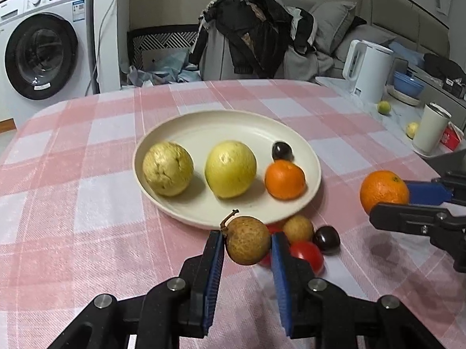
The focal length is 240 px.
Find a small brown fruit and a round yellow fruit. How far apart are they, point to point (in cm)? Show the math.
Small brown fruit: at (298, 227), depth ≈ 18.8 cm
Round yellow fruit: at (230, 165), depth ≈ 20.7 cm
Difference across the image ≈ 7.5 cm
Depth difference = 20.7 − 18.8 = 1.9 cm
Distance = √(difference across the image² + depth difference²) = √(7.5² + 1.9²) = 7.7 cm
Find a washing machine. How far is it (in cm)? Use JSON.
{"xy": [61, 60], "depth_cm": 89.0}
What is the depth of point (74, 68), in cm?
91.5
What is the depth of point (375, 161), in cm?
32.6
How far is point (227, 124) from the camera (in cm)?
32.4
